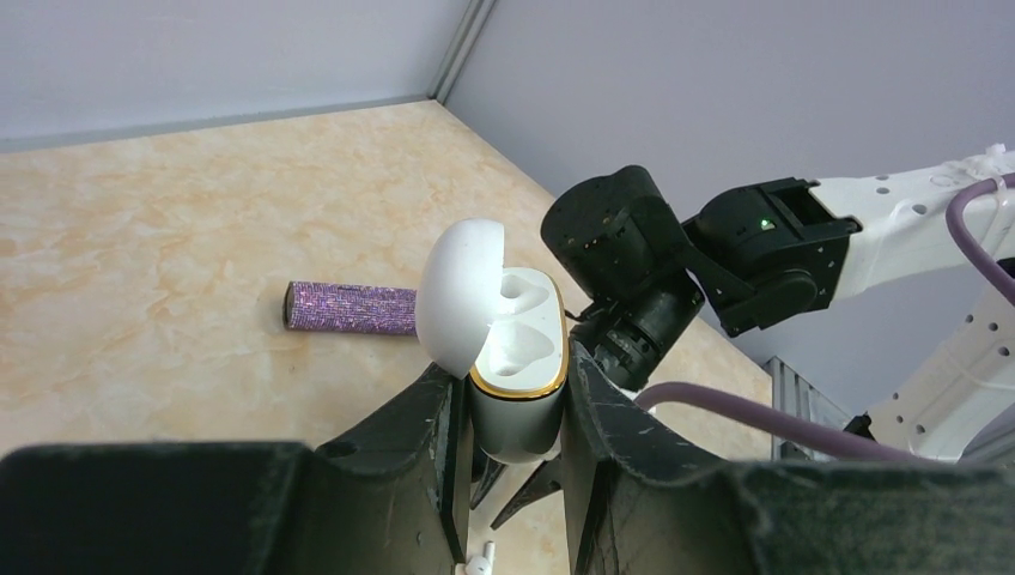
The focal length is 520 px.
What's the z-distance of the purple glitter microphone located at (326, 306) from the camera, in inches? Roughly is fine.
It's roughly 16 in from the lens.

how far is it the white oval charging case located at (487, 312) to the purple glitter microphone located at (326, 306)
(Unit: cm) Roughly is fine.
Around 32 cm.

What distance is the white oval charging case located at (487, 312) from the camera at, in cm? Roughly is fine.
10 cm from the camera.

